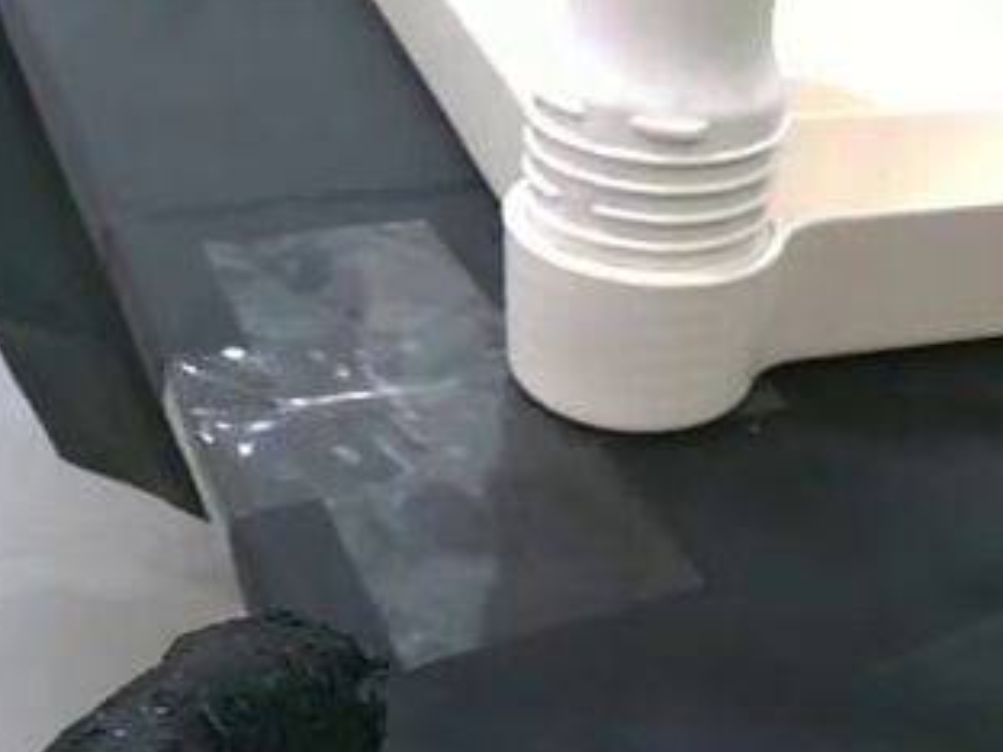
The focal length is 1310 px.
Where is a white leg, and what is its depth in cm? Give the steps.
Position in the image: (641, 223)
Edge pixels: (538, 94), (782, 110)
Size in the image = √((782 - 538)² + (110 - 94)²) = 245 px
Real size ≈ 4.4 cm
Depth = focal length × real size / size in the image = 1310 × 4.4 / 245 = 23.5 cm
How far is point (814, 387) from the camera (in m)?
0.289
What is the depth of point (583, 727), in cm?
20.2
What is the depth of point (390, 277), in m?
0.309
